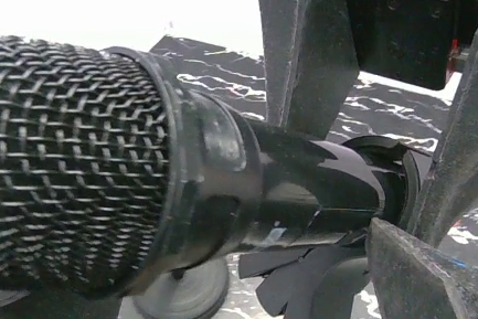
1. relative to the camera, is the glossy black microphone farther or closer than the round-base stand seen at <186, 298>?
Closer.
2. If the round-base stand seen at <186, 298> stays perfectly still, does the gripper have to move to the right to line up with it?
No.
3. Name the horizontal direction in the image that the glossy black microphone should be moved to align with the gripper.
Right.
